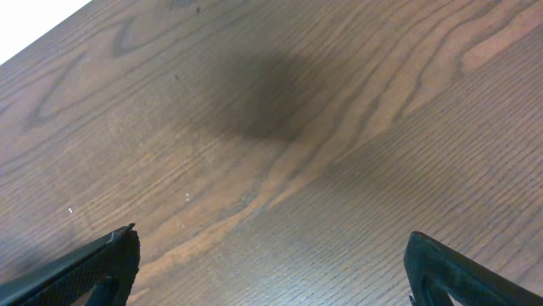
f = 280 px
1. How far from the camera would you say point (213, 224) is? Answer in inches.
10.5 inches
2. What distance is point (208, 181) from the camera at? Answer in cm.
27.5 centimeters
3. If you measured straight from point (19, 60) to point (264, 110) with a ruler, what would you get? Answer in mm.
333 millimeters
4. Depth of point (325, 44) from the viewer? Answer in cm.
28.5 centimeters
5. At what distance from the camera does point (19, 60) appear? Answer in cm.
35.2 centimeters
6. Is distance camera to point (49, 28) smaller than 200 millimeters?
no
